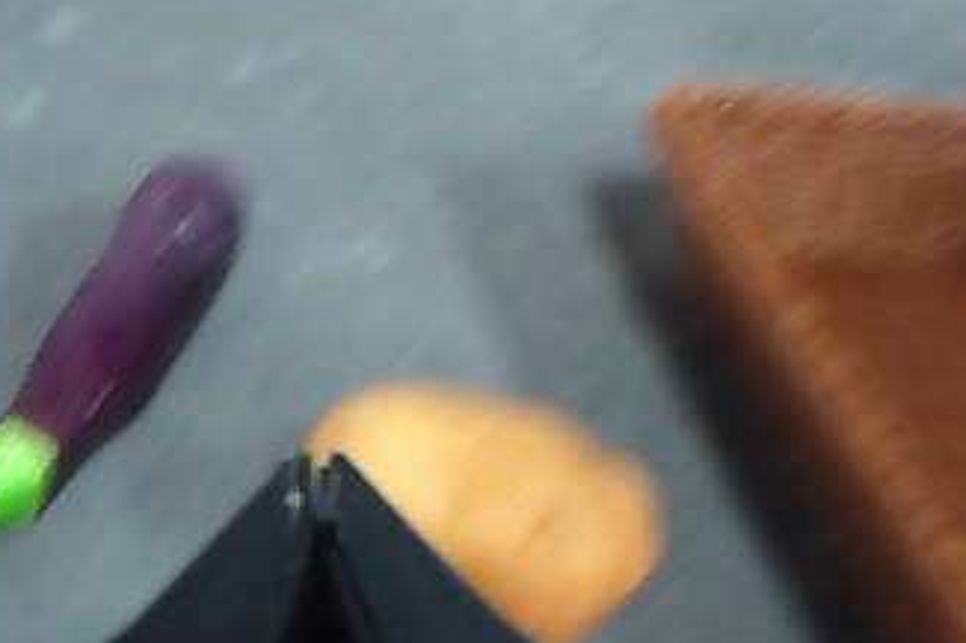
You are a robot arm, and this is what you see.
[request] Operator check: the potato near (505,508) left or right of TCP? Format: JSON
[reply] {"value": "right"}
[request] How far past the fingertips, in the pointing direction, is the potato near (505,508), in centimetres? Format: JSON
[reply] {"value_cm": 16.2}
